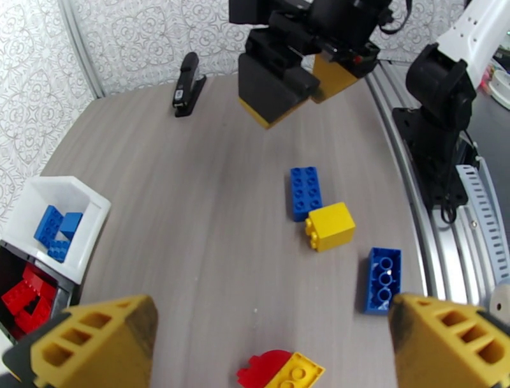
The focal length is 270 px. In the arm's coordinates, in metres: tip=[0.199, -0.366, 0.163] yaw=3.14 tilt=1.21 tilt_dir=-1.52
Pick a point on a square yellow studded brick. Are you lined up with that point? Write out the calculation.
Square yellow studded brick: pixel (330, 224)
Spot straight below the gripper: (291, 351)
Error right in the image ≈ 0.045 m
Error up in the image ≈ 0.115 m
Image right, in the arm's axes = (cos(yaw), sin(yaw)) = (cos(3.14), sin(3.14)) = (-1.000, 0.002)
Image up, in the arm's axes = (-sin(yaw), cos(yaw)) = (-0.002, -1.000)
Move = error right × image right + error up × image up = 0.045 × (-1.000, 0.002) + 0.115 × (-0.002, -1.000) = (-0.045, -0.115) m
New position = tip + move = (0.199, -0.366) + (-0.045, -0.115) = (0.154, -0.481) m
Distance to move = √((-0.045)² + (-0.115)²) = 0.123 m
Lined up (within 0.02 m)? 0.123 ≥ 0.02, so no
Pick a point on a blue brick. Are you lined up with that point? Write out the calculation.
Blue brick: pixel (305, 189)
Spot straight below the gripper: (291, 351)
Error right in the image ≈ 0.025 m
Error up in the image ≈ 0.169 m
Image right, in the arm's axes = (cos(yaw), sin(yaw)) = (cos(3.14), sin(3.14)) = (-1.000, 0.002)
Image up, in the arm's axes = (-sin(yaw), cos(yaw)) = (-0.002, -1.000)
Move = error right × image right + error up × image up = 0.025 × (-1.000, 0.002) + 0.169 × (-0.002, -1.000) = (-0.025, -0.169) m
New position = tip + move = (0.199, -0.366) + (-0.025, -0.169) = (0.174, -0.535) m
Distance to move = √((-0.025)² + (-0.169)²) = 0.171 m
Lined up (within 0.02 m)? 0.171 ≥ 0.02, so no
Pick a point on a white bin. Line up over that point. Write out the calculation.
White bin: pixel (66, 193)
Spot straight below the gripper: (291, 351)
Error right in the image ≈ -0.297 m
Error up in the image ≈ 0.160 m
Image right, in the arm's axes = (cos(yaw), sin(yaw)) = (cos(3.14), sin(3.14)) = (-1.000, 0.002)
Image up, in the arm's axes = (-sin(yaw), cos(yaw)) = (-0.002, -1.000)
Move = error right × image right + error up × image up = -0.297 × (-1.000, 0.002) + 0.160 × (-0.002, -1.000) = (0.297, -0.161) m
New position = tip + move = (0.199, -0.366) + (0.297, -0.161) = (0.496, -0.527) m
Distance to move = √(0.297² + (-0.161)²) = 0.338 m
Lined up before the move (within 0.02 m)? 0.338 ≥ 0.02, so no
